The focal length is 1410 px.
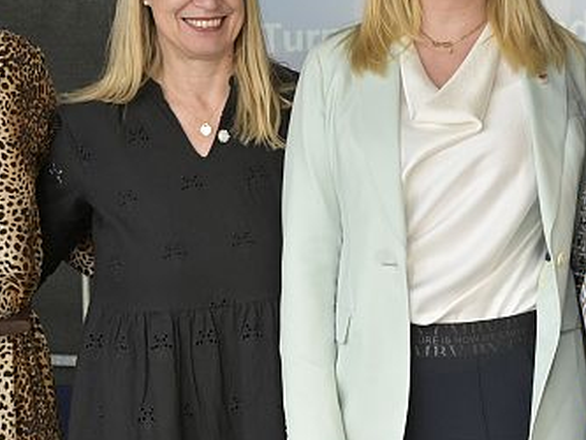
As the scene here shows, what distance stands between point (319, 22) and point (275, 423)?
7.81ft

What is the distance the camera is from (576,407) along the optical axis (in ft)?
7.32

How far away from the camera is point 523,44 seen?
7.63ft

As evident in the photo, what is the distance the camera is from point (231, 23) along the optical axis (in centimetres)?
251

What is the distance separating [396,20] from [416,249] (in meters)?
0.41

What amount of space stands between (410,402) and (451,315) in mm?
152

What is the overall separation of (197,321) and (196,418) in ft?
0.55

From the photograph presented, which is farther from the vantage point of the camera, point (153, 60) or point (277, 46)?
point (277, 46)

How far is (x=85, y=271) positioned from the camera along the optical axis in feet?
9.39

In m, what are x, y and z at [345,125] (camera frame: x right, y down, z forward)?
(0.09, -0.15, 2.30)

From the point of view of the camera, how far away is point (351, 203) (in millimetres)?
2290

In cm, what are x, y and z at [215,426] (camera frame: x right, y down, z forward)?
(-13, 36, 244)

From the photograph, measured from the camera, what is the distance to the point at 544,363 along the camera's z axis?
7.20ft

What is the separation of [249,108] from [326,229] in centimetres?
32

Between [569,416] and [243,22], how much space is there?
0.91 meters

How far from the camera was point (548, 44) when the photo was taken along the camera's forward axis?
7.77ft

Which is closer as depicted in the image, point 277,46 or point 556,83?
point 556,83

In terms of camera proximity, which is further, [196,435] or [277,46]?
[277,46]

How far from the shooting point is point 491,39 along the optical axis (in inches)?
92.5

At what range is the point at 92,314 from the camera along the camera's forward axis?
251cm

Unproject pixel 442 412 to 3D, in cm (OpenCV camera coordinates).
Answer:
(24, 31, 225)
